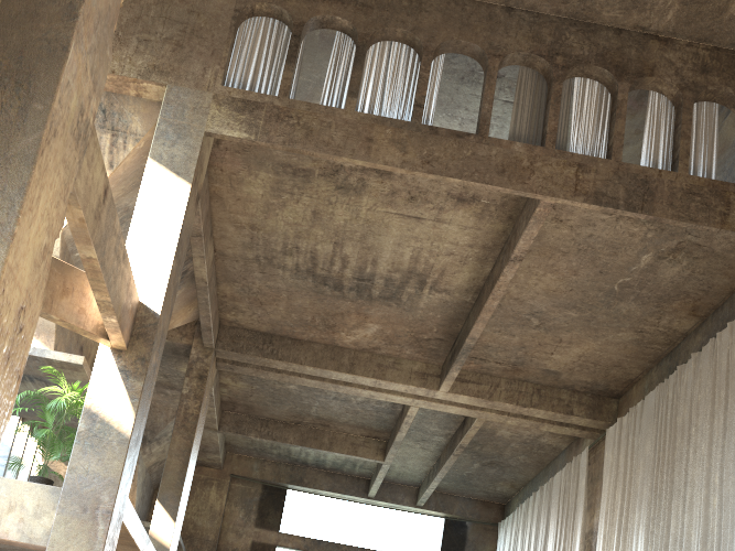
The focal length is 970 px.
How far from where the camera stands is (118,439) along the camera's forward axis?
35.2ft

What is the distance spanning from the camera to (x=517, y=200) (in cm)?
1400

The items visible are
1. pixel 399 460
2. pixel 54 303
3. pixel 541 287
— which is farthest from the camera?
pixel 399 460

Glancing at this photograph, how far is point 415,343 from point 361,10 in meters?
6.96

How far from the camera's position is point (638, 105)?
61.0 ft

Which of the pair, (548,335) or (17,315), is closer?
(17,315)

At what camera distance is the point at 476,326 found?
53.9ft

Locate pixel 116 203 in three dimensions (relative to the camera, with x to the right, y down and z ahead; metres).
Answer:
(-3.57, -1.01, 13.99)

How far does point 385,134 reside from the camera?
42.4ft

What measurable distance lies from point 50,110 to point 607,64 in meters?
10.6

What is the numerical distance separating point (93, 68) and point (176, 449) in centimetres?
1396

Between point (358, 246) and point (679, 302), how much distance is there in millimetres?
5164

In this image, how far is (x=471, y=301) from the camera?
55.3 ft

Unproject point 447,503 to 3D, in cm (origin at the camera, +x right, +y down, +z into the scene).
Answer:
(236, 653, 2754)

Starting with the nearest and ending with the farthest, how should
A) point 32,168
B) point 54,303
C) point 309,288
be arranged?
point 32,168
point 54,303
point 309,288

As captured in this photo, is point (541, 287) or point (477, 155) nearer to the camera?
point (477, 155)

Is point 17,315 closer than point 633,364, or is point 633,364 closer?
point 17,315

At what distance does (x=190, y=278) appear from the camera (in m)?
17.5

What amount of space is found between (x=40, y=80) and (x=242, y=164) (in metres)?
9.76

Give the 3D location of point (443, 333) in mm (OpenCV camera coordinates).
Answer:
(1409, 1077, 18164)

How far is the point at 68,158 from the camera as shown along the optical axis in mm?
4814

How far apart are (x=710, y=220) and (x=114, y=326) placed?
24.8ft

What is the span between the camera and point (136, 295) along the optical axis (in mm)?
11245
